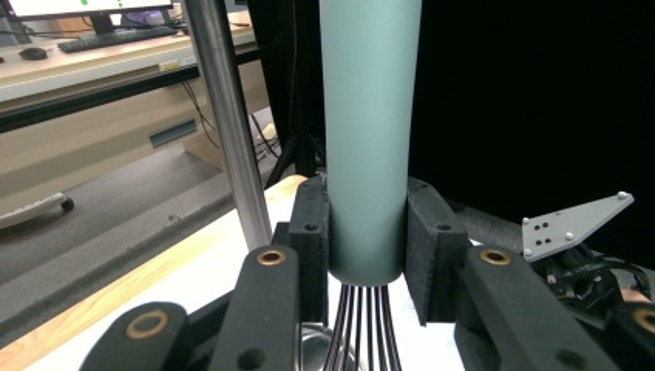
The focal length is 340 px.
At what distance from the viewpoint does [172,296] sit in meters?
0.450

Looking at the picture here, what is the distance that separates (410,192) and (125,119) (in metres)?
1.457

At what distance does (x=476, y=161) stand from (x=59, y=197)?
183.8 cm

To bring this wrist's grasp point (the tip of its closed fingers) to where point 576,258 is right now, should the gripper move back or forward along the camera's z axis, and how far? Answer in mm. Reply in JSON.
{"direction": "forward", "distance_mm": 154}

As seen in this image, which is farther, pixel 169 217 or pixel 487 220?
pixel 169 217

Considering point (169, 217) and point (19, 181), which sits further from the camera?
point (169, 217)

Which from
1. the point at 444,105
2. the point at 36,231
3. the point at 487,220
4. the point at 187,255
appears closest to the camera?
the point at 187,255

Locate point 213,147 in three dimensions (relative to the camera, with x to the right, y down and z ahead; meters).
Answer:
(-0.596, -0.198, 1.778)

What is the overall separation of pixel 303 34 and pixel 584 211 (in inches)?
45.30

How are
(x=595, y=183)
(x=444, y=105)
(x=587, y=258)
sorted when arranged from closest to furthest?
(x=587, y=258), (x=595, y=183), (x=444, y=105)

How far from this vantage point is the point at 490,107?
0.932m

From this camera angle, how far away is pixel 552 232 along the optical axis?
28.6 centimetres

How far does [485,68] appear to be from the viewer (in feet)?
2.936

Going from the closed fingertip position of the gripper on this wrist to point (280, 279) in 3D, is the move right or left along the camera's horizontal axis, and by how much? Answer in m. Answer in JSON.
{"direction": "left", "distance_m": 0.019}

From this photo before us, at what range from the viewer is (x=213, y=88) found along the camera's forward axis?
0.190 meters

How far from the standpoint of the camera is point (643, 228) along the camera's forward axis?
32.03 inches

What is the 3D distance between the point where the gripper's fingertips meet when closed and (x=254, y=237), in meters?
0.148

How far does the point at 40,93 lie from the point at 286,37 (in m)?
0.824

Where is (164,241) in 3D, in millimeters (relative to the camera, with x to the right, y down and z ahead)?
(-694, 245, 1433)

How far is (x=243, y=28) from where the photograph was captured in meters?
1.473

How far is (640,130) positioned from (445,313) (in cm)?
94.2

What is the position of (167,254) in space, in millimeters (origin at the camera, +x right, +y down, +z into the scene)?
(-255, 112, 536)

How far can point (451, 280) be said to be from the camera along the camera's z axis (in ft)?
0.252

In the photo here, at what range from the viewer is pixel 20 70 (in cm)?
107.0

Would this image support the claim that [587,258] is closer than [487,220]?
Yes

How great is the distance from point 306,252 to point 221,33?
15.1 cm

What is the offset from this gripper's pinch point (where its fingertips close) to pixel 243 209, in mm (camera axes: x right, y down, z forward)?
(-67, 10, 117)
